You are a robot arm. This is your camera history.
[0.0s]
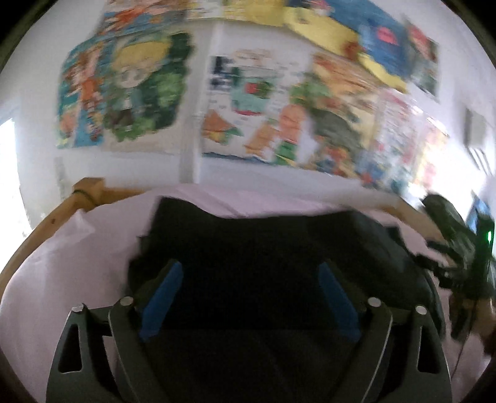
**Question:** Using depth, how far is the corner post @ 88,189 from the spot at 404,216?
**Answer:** Around 1075 mm.

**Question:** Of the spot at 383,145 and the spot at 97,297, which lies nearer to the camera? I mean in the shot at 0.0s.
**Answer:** The spot at 97,297.

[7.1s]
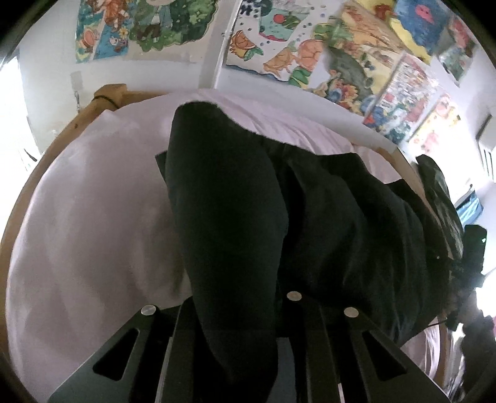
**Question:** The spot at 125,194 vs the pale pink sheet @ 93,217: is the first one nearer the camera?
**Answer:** No.

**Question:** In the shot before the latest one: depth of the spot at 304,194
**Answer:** Around 580 mm.

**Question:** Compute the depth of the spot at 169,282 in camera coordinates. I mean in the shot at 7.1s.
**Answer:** Around 180 mm.

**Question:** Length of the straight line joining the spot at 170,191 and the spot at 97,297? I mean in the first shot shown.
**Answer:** Around 277 mm.

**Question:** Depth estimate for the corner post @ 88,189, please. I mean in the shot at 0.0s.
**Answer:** Around 392 mm.

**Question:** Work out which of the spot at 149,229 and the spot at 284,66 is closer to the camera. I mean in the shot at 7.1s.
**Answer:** The spot at 149,229.

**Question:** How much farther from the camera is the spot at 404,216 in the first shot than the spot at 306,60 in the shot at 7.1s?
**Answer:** 143 mm.

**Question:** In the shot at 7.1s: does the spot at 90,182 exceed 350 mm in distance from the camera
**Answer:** No.

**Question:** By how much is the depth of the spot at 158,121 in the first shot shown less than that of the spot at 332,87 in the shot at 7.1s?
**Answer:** 68 mm.

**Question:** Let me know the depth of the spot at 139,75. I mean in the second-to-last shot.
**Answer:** Around 336 mm.

